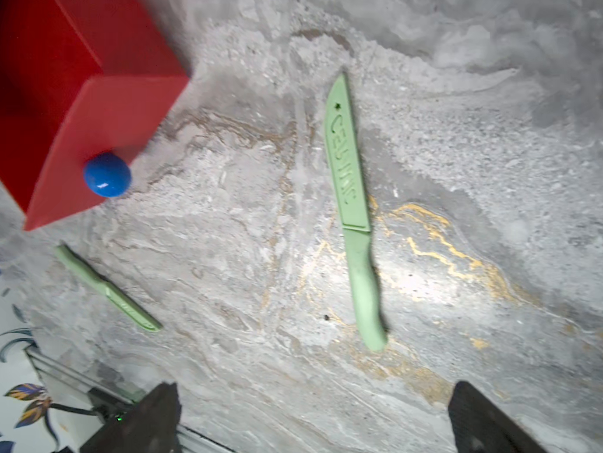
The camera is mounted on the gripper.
Q: is the round blue knob at (105, 169) on the right of the claw? Write 1 for yes and 0 for no.
A: 0
Q: Which direction, right or left, gets the knife at (341, 148) over to the round blue knob at (105, 169)?
A: left
Q: Would advancing the gripper 20cm along its pointing direction leave the fingertips short of the point level with the knife at (341, 148)? Write 1 for yes and 0 for no.
A: 0
Q: If the gripper has to avoid the knife at (341, 148), which way should it move vertically in the image, up or down?
A: down
Q: Considering only down and up in the image, which one brings the gripper closer to the round blue knob at (105, 169)?
A: up
